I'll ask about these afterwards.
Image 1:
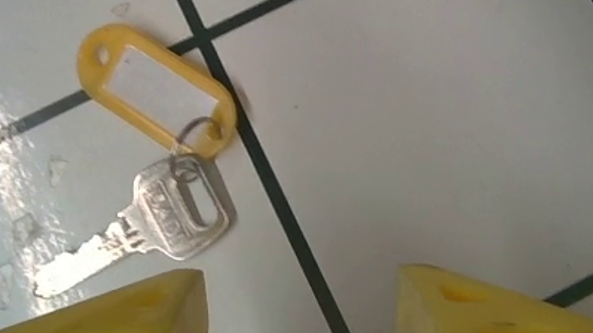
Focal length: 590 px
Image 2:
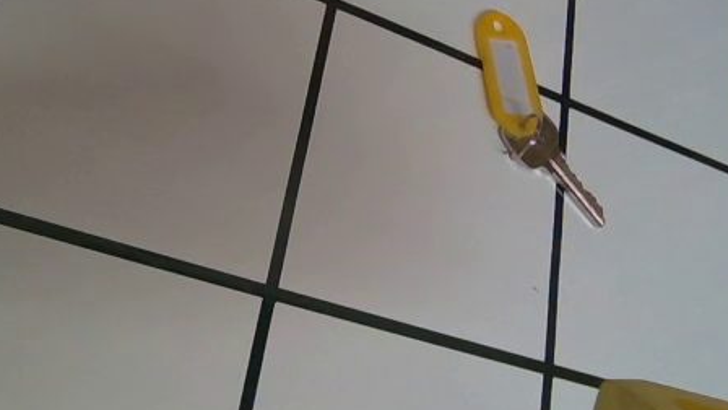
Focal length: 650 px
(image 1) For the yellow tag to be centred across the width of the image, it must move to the right.
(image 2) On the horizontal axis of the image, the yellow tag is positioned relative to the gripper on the right.
